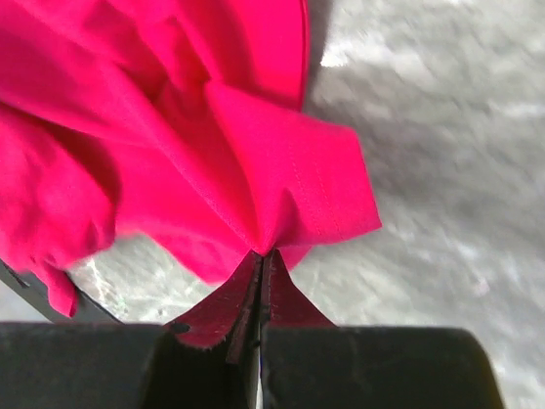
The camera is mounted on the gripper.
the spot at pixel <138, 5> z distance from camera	0.169 m.
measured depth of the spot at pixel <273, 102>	0.172 m.
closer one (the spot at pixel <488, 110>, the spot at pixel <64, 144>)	The spot at pixel <488, 110>.
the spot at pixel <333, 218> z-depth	0.150 m.
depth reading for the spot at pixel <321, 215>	0.149 m.
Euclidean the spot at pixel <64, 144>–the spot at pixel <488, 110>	0.227 m.
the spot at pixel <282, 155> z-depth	0.149 m.
